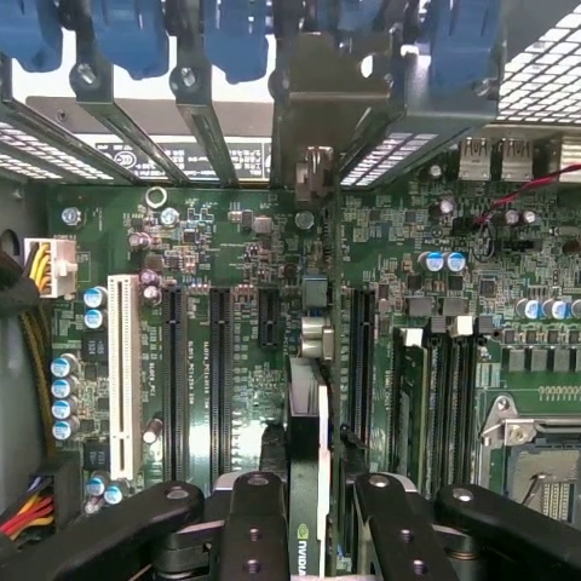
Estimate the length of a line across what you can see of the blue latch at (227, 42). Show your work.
Physical size ~ 1.1 cm
Edges: (203, 42), (266, 42)
Size in pixels = 266 - 203 = 63 px
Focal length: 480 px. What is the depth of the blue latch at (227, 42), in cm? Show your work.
Distance from the camera = focal length * physical size / size in pixels = 480 * 1.1 / 63 = 8.4 cm
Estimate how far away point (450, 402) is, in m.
0.215
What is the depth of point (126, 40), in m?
0.084
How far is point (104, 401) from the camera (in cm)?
20.7
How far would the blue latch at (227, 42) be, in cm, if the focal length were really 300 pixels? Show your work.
Distance from the camera = focal length * physical size / size in pixels = 300 * 1.1 / 63 = 5.2 cm
